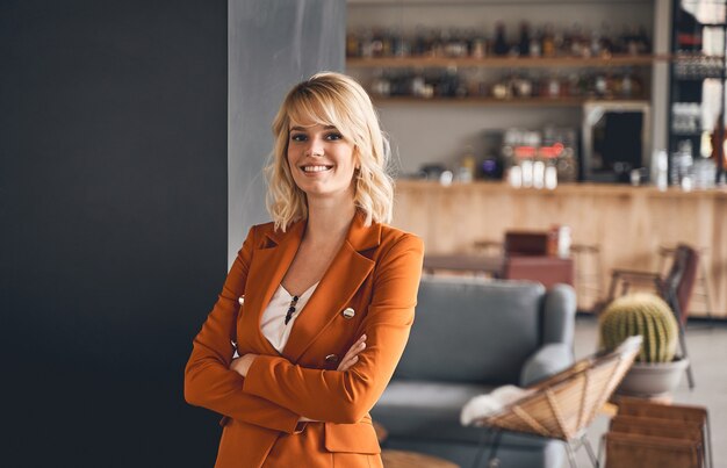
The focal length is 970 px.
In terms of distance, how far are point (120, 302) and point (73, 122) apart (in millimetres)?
451

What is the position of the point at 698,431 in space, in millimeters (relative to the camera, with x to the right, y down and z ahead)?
(1149, 677, 3334)

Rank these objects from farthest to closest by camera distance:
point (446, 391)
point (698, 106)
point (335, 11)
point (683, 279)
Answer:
point (698, 106), point (683, 279), point (446, 391), point (335, 11)

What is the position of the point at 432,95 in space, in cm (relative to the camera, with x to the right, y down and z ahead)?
(80, -161, 1130)

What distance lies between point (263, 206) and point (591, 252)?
21.6 feet

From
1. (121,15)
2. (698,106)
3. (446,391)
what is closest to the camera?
(121,15)

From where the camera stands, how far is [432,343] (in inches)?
197

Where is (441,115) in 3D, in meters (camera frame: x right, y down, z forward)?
(0.92, -1.39, 11.42)

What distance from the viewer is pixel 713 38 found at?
1023 centimetres

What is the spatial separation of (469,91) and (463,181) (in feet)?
6.52

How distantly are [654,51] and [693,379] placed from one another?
465cm

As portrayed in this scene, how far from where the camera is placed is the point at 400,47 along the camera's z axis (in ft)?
37.0

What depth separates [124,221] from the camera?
2342 mm

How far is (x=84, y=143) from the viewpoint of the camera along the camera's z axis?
7.73 feet

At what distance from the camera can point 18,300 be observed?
95.2 inches

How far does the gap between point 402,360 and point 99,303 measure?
2831mm

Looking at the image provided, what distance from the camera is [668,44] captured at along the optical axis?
397 inches

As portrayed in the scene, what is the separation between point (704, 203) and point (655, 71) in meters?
2.24

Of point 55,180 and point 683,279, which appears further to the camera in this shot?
point 683,279

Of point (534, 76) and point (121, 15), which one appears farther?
point (534, 76)

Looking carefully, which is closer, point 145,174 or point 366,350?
point 366,350

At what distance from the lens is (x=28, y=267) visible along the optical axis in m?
2.41

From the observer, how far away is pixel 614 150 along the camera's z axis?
34.8ft
